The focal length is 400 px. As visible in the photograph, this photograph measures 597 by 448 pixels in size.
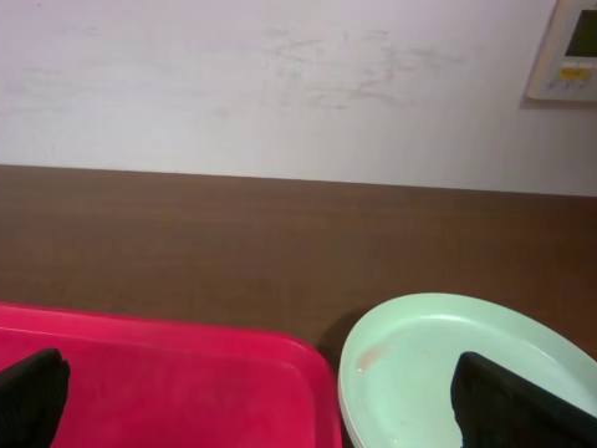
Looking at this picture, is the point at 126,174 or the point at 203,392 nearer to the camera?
the point at 203,392

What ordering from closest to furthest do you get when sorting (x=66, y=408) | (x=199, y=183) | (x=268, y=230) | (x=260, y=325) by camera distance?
(x=66, y=408)
(x=260, y=325)
(x=268, y=230)
(x=199, y=183)

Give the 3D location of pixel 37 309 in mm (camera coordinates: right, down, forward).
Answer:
(-212, 70, 308)

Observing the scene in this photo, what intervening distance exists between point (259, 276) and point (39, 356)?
32.2cm

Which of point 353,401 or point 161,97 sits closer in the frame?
point 353,401

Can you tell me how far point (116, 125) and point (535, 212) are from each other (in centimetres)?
60.5

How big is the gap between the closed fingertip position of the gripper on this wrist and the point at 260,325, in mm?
253

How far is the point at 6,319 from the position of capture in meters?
0.306

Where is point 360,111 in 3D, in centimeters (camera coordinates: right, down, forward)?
(8.6, -16.0, 58.4)

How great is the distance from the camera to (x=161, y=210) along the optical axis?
502 millimetres

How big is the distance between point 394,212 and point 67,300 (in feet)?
1.320

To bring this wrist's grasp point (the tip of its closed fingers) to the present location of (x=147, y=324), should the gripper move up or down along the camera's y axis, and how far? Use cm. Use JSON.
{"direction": "down", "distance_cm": 4.5}

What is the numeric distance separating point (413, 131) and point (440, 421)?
431 mm

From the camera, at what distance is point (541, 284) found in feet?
1.415

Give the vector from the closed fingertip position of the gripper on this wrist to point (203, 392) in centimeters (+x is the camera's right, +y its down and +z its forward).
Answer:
(-5.6, 8.3, 18.1)

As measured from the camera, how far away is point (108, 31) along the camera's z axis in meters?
0.511

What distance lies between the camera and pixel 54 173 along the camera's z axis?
0.580m

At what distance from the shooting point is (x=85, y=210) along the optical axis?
490 mm

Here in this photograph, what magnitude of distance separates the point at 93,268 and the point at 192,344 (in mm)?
156

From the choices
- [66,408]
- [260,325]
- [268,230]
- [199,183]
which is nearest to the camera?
[66,408]

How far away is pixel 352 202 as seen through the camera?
568 millimetres

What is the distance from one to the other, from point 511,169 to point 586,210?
0.358 ft

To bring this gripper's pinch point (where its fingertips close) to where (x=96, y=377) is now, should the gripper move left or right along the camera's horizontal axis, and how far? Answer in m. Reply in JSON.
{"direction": "left", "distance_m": 0.135}

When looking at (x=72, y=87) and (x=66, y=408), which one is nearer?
(x=66, y=408)

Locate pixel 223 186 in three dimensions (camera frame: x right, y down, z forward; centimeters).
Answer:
(-11.0, -5.5, 58.2)

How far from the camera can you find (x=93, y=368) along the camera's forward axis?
0.283 metres

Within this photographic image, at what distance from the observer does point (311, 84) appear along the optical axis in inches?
22.12
